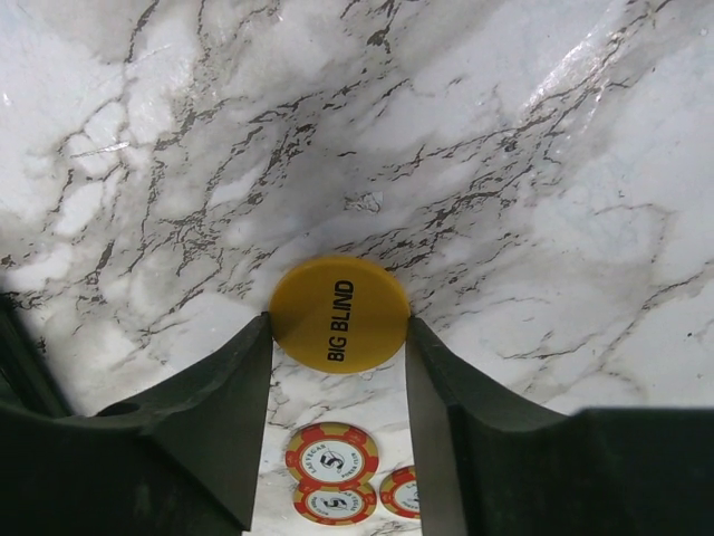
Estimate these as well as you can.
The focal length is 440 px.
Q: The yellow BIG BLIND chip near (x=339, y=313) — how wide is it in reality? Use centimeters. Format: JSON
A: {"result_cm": 4.6}
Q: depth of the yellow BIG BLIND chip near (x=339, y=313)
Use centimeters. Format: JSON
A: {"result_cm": 14.3}
